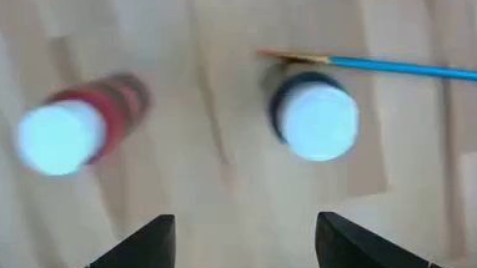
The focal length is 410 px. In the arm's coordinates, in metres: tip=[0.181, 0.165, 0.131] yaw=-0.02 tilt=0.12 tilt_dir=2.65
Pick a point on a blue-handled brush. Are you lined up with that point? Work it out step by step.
Blue-handled brush: pixel (417, 67)
Going straight down, the gripper lands at: (258, 126)
Error right in the picture ≈ 0.087 m
Error up in the picture ≈ 0.036 m
Picture right, in the arm's axes = (cos(yaw), sin(yaw)) = (cos(-0.02), sin(-0.02)) = (1.000, -0.020)
Picture up, in the arm's axes = (-sin(yaw), cos(yaw)) = (0.020, 1.000)
Move = error right × picture right + error up × picture up = 0.087 × (1.000, -0.020) + 0.036 × (0.020, 1.000) = (0.088, 0.034) m
New position = tip + move = (0.181, 0.165) + (0.088, 0.034) = (0.269, 0.199) m
Length of the move = √(0.088² + 0.034²) = 0.094 m
Lined up (within 0.02 m)? 0.094 ≥ 0.02, so no
